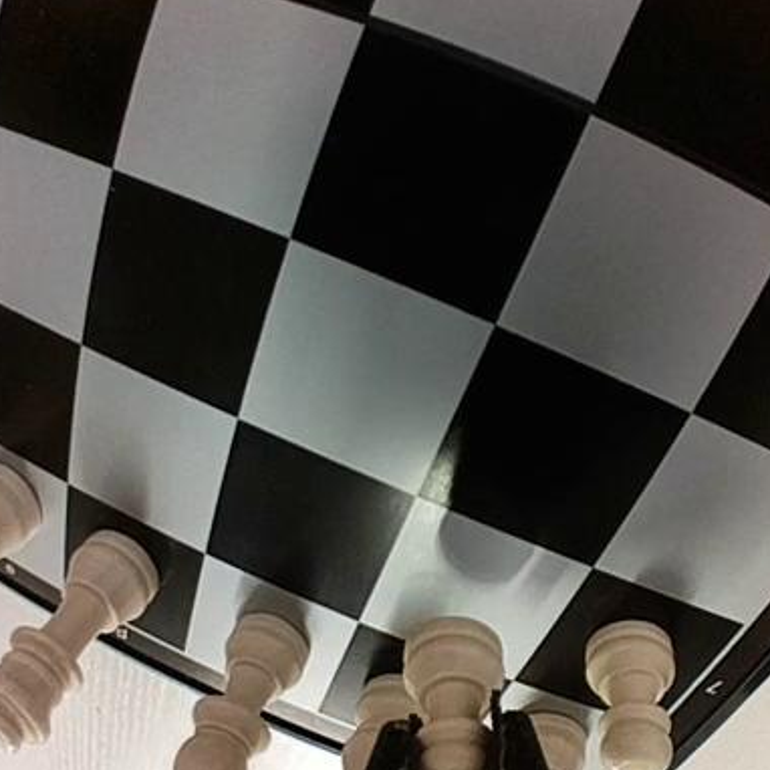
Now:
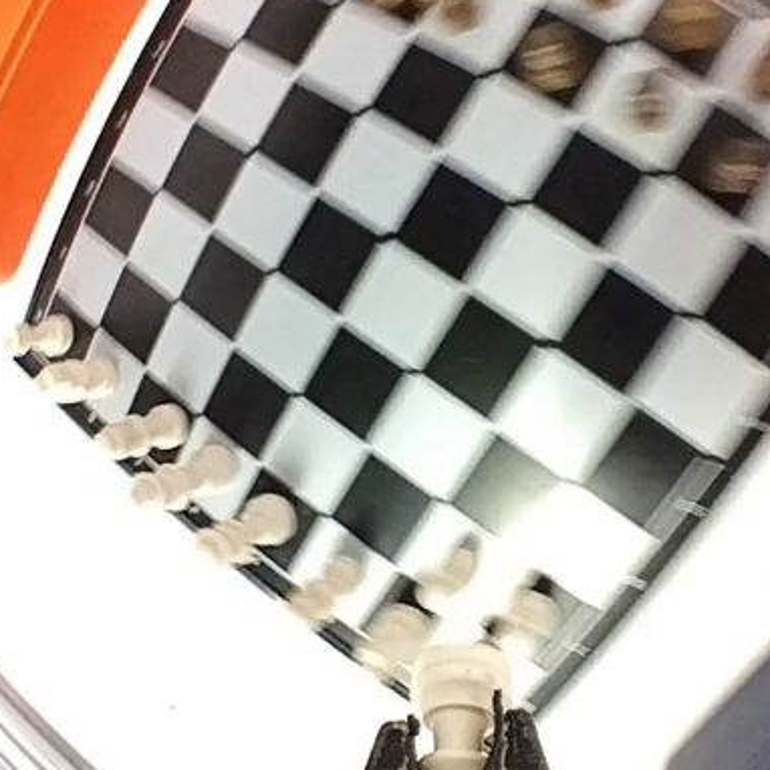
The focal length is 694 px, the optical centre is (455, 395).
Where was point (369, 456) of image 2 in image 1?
[242, 432]
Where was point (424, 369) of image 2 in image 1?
[305, 230]
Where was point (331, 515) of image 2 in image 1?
[207, 550]
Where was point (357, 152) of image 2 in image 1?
out of view
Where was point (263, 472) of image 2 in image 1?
[76, 496]
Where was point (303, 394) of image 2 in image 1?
[89, 341]
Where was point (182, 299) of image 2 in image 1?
out of view
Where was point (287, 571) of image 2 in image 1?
[177, 644]
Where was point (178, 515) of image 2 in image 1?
out of view
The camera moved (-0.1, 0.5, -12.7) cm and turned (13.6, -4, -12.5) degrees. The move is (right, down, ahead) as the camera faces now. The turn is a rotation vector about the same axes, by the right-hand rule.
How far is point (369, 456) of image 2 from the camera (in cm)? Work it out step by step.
Same point in image 1: (242, 432)
Lens distortion: small
With the camera's turn undone = (242, 432) rotated by (-13.6, 4, 12.5) degrees = (267, 555)
Shift in x = 267 - 369 = -102 px
Pixels from centre = 267 - 455 = -188 px
Depth = (focal length * move right - pixels from centre * move ahead) / shift = (694 * (-0.1) - (-188) * (-12.7)) / (-102) = (-69.4 - 2387.6) / (-102) = -2457 / (-102) = 24.1 cm
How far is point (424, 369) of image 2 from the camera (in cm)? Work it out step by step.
Same point in image 1: (305, 230)
Lens distortion: small
With the camera's turn undone = (305, 230) rotated by (-13.6, 4, 12.5) degrees = (379, 375)
Shift in x = 379 - 424 = -45 px
Pixels from centre = 379 - 455 = -76 px
Depth = (focal length * move right - pixels from centre * move ahead) / shift = (694 * (-0.1) - (-76) * (-12.7)) / (-45) = (-69.4 - 965.2) / (-45) = -1034.6 / (-45) = 23.0 cm
